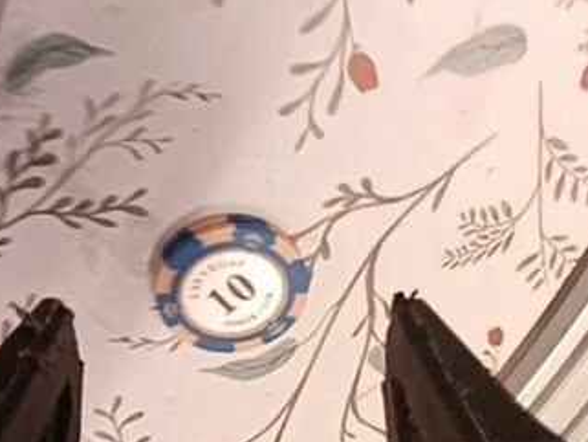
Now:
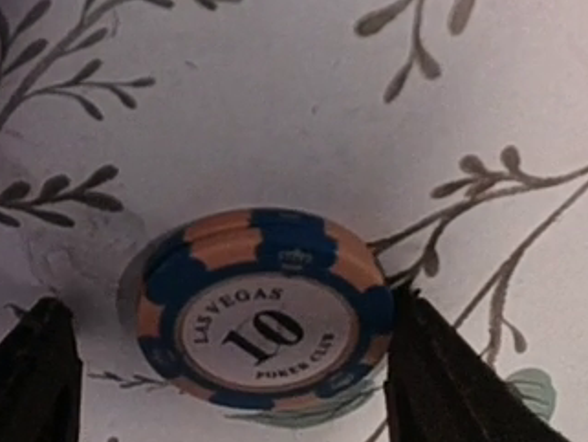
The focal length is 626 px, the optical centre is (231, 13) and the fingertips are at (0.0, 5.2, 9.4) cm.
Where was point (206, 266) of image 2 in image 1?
[202, 244]
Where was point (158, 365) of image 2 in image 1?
[166, 317]
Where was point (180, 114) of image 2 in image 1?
[185, 157]
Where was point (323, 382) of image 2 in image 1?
[265, 329]
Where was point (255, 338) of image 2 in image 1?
[226, 295]
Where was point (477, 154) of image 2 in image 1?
[346, 182]
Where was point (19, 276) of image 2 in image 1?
[75, 264]
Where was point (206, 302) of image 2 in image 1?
[199, 268]
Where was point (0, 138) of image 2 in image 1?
[80, 172]
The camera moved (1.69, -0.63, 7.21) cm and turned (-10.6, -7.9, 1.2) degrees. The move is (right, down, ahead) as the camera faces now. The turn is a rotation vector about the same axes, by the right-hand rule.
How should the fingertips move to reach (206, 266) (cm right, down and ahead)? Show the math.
In image 1: (202, 244)
Lens distortion: large, but it mostly cancels out here
Corrected for the turn = (202, 244) rotated by (10.6, 7.9, -1.2) degrees = (291, 120)
Parallax in y = 120 − 266 = -146 px
Pixels from centre = 120 − 13 = 107 px
Depth = (focal length × move down − pixels from centre × move ahead) ÷ parallax = (626 × (-0.63) − 107 × 7.21) ÷ (-146) = (-394.38 − 771.47) ÷ (-146) = -1165.85 ÷ (-146) = 8.0 cm
Right of the camera ≈ -0.3 cm
Down from the camera ≈ 3.4 cm
From the fingertips = (right, down, depth) − fingertips = (-0.3, 3.4, 8.0) − (0.0, 5.2, 9.4) = (-0.3, -1.8, -1.4) cm
If I closed now, would that point be between the fingertips? no
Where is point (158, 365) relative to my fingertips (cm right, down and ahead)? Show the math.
In image 1: (166, 317)
Lens distortion: large, but it mostly cancels out here
Corrected for the turn = (166, 317) rotated by (10.6, 7.9, -1.2) degrees = (259, 184)
Parallax in y = 184 − 365 = -181 px
Pixels from centre = 184 − 13 = 171 px
Depth = (focal length × move down − pixels from centre × move ahead) ÷ parallax = (626 × (-0.63) − 171 × 7.21) ÷ (-181) = (-394.38 − 1232.91) ÷ (-181) = -1627.29 ÷ (-181) = 9.0 cm
Right of the camera ≈ -1.2 cm
Down from the camera ≈ 5.7 cm
From the fingertips = (right, down, depth) − fingertips = (-1.2, 5.7, 9.0) − (0.0, 5.2, 9.4) = (-1.2, 0.5, -0.4) cm
If I closed now, would that point be between the fingertips? yes
